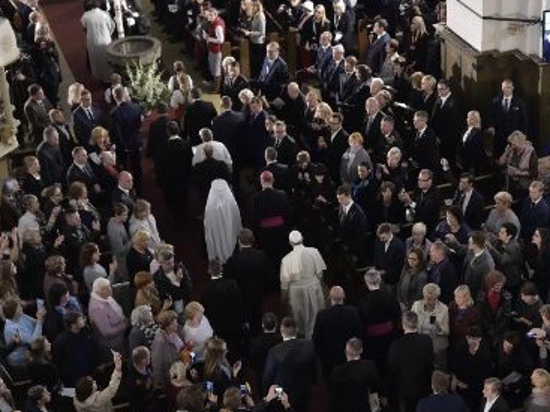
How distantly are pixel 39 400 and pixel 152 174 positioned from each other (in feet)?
23.4

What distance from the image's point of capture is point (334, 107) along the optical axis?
52.0 ft

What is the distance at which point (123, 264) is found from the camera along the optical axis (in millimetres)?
12136

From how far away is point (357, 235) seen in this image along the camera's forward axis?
12.1 m

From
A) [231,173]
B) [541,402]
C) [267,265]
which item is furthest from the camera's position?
[231,173]

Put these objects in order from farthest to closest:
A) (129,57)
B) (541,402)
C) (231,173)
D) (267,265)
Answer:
(129,57), (231,173), (267,265), (541,402)

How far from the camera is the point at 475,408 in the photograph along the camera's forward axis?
1012cm

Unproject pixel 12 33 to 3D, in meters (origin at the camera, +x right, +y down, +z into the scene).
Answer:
(-3.65, -2.40, 17.33)

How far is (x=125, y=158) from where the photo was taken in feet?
49.4

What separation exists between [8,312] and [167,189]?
422cm

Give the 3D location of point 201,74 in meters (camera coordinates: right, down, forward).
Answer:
(-1.14, -2.06, 19.23)

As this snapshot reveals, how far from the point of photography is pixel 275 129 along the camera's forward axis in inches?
529

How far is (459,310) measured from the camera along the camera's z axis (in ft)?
33.2

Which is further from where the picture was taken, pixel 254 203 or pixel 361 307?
pixel 254 203

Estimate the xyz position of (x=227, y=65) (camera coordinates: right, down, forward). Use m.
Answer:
(-0.58, -1.72, 14.99)

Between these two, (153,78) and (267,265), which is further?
(153,78)

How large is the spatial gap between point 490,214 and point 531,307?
1.69 m

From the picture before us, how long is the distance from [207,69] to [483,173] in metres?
6.16

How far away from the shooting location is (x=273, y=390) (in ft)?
30.6

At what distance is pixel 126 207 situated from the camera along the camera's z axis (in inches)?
471

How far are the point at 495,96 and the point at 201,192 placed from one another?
4021 millimetres

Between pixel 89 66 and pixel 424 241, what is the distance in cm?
954

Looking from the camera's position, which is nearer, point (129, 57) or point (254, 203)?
point (254, 203)
